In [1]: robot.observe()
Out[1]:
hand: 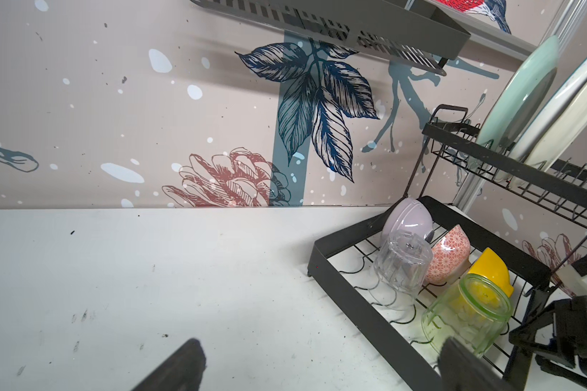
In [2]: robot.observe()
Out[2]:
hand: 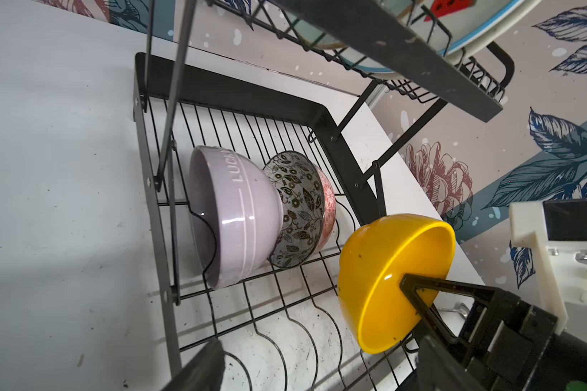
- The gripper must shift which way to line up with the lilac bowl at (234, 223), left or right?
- left
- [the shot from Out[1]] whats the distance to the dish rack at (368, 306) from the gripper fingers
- 257 millimetres
